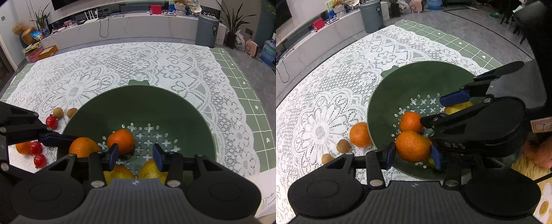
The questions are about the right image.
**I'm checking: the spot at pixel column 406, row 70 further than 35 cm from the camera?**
no

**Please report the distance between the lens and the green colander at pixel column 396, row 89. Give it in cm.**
22.9 cm from the camera.

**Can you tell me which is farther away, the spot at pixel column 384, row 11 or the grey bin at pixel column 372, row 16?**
That's the spot at pixel column 384, row 11.

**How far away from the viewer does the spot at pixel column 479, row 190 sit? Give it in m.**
0.050 m from the camera.

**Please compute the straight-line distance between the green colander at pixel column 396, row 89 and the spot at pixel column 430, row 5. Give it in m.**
Roughly 2.381 m in a straight line.

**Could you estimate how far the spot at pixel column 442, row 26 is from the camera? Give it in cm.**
It's roughly 133.4 cm from the lens.

